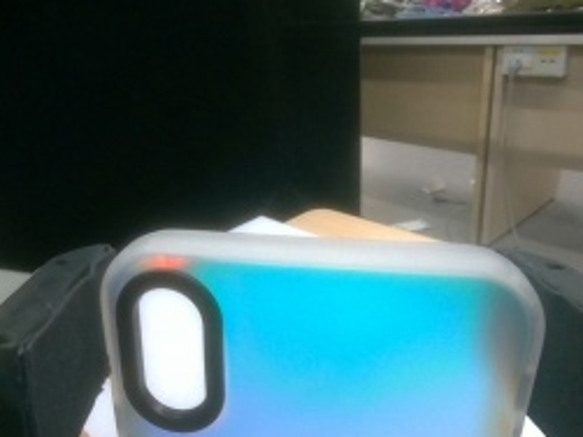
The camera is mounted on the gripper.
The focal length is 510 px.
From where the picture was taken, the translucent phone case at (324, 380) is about 7.6 cm away.
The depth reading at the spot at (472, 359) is 7.5 cm.
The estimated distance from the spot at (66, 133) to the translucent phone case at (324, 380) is 111.3 cm.
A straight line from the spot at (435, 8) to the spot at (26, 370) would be 196.1 cm long.
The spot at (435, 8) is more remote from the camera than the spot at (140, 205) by 57.1 cm.
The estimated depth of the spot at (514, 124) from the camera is 161.4 cm.
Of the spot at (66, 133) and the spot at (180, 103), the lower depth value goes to the spot at (66, 133).
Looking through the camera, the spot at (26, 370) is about 6.5 cm away.
